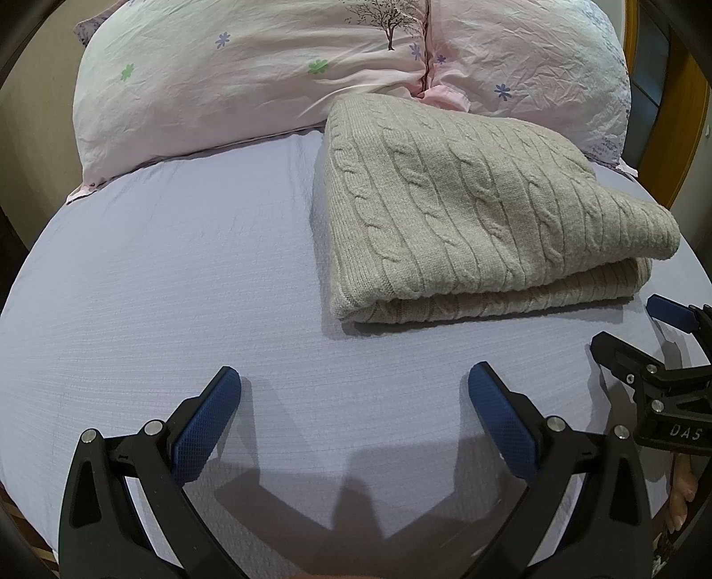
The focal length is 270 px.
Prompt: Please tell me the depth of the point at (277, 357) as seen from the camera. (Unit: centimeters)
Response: Relative to the camera, the point at (277, 357) sits at a depth of 10.8 centimetres.

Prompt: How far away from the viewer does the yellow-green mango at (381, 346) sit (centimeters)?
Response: I can't tell, because I don't see any yellow-green mango.

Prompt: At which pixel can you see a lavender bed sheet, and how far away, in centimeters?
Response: (178, 276), 13.5 centimetres

